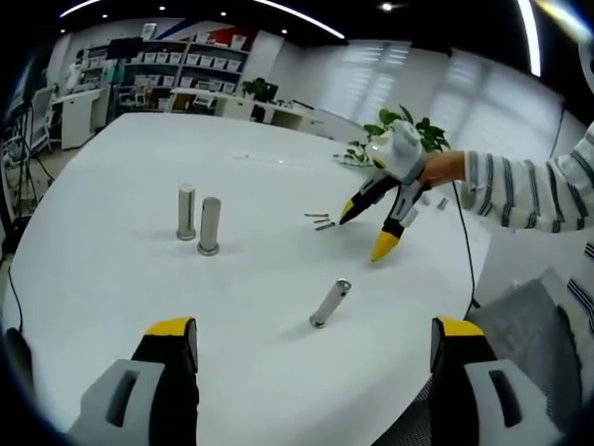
Input: Need depth of pixel (305, 168) from the camera.
Output: 0.598m
Input: I want the one farther from the camera, pixel (474, 239) or pixel (329, 174).
Output: pixel (474, 239)
Input: Check if pixel (264, 223) is closer to camera than pixel (378, 301). Answer yes or no.
Output: no
Input: Need depth of pixel (398, 94) from the camera.
Output: 2.410m
Input: Looking at this photo, what's the depth of pixel (170, 200)?
Output: 0.279m
